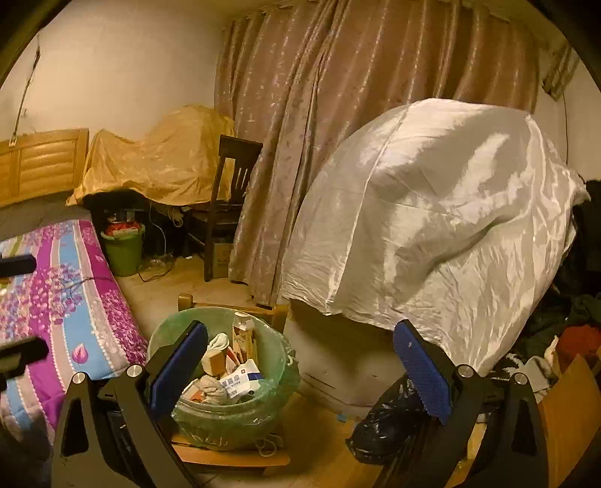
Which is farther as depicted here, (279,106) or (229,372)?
(279,106)

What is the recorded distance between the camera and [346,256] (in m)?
0.469

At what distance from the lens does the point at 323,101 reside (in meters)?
1.138

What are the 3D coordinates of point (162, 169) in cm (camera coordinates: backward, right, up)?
(-136.9, -99.0, 62.3)

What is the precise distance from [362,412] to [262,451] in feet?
1.640

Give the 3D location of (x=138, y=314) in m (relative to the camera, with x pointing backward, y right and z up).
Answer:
(-1.014, -0.885, -0.318)

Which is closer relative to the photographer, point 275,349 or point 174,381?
point 174,381

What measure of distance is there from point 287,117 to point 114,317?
1277 mm

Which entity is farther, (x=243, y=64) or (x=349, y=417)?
(x=243, y=64)

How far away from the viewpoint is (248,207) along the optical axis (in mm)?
1394

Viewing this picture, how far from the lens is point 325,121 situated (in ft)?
3.814

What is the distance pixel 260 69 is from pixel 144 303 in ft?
6.239

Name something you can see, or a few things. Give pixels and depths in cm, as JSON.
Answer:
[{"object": "bin", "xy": [229, 417], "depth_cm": 25.9}, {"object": "green bucket", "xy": [124, 252], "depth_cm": 119.4}, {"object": "black plastic bag", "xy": [387, 424], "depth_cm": 51.3}, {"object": "dark chair", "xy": [233, 203], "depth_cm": 145.2}]

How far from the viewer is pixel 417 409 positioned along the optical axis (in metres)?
0.492

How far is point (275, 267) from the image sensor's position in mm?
1335

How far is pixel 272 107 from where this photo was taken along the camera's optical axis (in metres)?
1.394

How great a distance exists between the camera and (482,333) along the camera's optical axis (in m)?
0.350

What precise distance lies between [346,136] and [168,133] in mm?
1411
